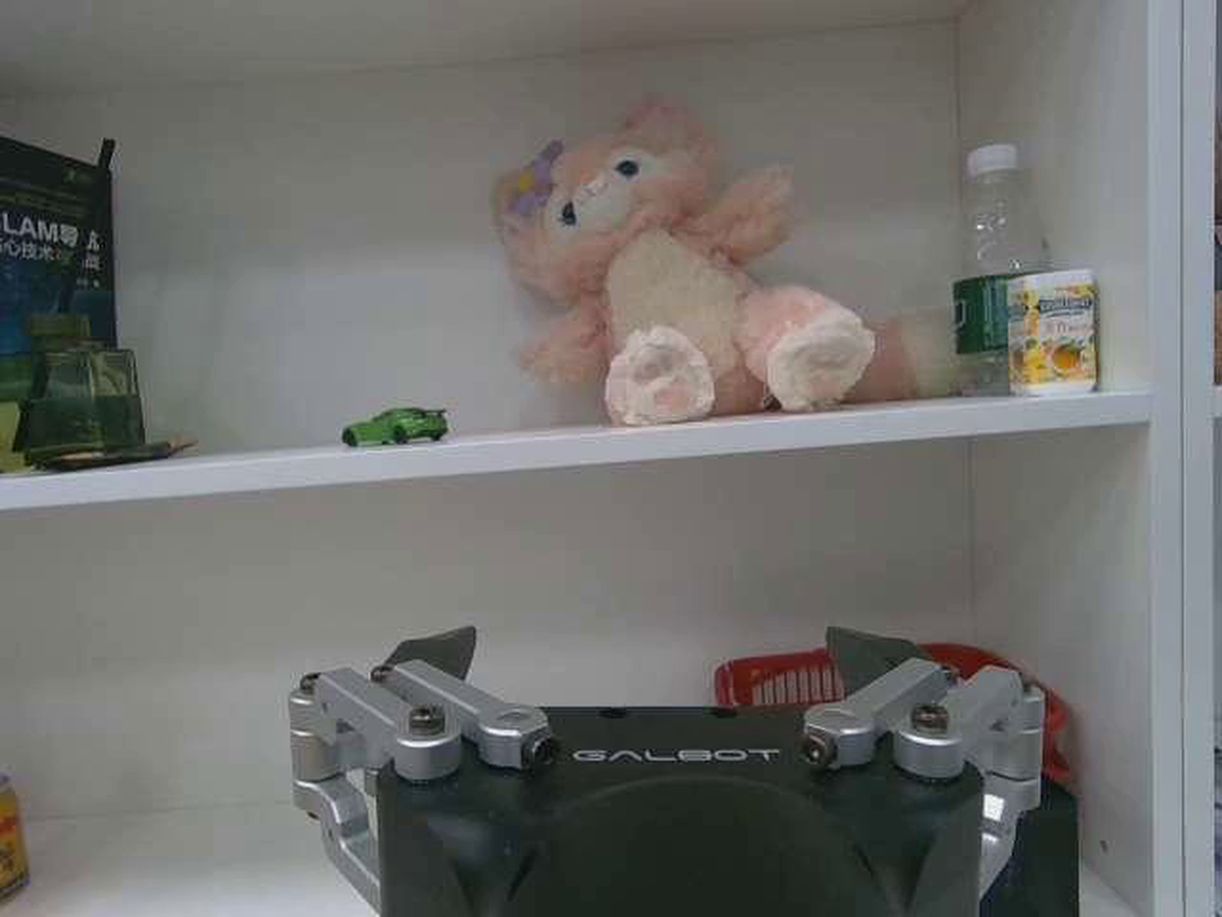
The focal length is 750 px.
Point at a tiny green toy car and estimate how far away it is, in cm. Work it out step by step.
Pixel: (396, 426)
Endpoints: (341, 431), (448, 422)
Apparent size = √((448 − 341)² + (431 − 422)²) = 107 px
Physical size ≈ 8.0 cm
Distance = focal length × physical size ÷ apparent size = 750 × 8.0 ÷ 107 = 56.1 cm
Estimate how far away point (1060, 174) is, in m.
0.516
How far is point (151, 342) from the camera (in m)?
0.684
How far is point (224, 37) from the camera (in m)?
0.581
